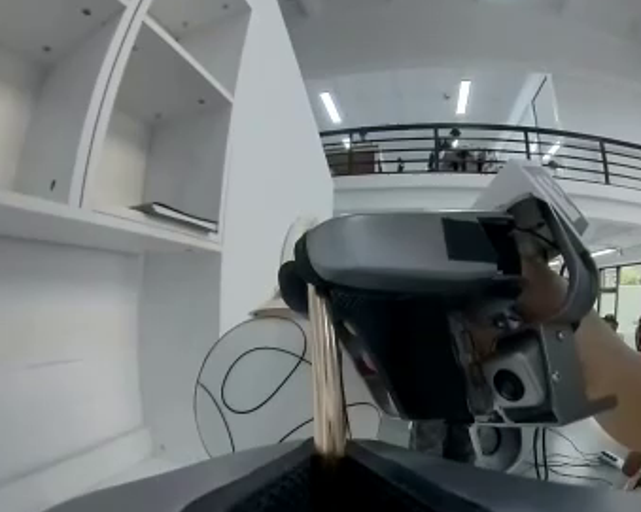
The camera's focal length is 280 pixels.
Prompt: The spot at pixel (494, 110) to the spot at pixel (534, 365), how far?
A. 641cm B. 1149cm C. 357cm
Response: A.

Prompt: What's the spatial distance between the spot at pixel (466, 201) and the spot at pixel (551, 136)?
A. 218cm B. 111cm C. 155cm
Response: A.

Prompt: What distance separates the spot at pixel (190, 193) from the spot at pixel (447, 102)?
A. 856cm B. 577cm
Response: B.

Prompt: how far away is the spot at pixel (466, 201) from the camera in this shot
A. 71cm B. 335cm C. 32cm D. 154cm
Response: B.

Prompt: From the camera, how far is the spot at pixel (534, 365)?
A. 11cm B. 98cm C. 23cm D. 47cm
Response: A.

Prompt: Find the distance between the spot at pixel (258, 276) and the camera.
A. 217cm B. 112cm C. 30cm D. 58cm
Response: B.

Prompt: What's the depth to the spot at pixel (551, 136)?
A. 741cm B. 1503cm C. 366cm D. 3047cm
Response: C.

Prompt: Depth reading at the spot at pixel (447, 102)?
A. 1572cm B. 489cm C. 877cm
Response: B.

